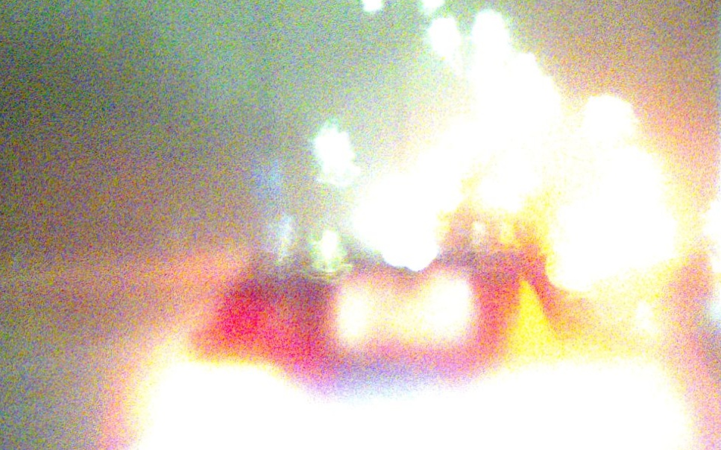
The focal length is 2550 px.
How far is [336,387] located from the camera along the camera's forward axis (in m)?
8.07

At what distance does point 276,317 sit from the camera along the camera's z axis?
837cm

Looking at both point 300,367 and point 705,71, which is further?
point 705,71

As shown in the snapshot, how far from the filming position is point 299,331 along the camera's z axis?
324 inches

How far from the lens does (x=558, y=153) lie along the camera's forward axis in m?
40.3

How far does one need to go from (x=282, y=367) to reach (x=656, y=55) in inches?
1290

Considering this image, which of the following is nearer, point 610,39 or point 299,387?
point 299,387

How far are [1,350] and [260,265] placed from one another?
936 inches

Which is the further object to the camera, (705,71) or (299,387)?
(705,71)

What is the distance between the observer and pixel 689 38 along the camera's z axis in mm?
40241

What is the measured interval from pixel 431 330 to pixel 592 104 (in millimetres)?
32643

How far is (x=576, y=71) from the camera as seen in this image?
40486mm

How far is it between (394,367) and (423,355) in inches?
4.7

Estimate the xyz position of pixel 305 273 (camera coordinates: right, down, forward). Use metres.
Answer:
(-0.19, 0.16, 8.68)

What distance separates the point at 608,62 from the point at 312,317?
32573mm

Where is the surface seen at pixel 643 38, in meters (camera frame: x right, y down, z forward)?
(4.45, -2.91, 40.37)

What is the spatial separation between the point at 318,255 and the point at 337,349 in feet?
1.02

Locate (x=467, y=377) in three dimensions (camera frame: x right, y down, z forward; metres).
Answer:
(0.34, 0.48, 8.04)

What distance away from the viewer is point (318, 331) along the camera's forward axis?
8119 millimetres

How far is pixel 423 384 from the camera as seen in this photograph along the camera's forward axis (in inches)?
315

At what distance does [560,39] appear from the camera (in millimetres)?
40485
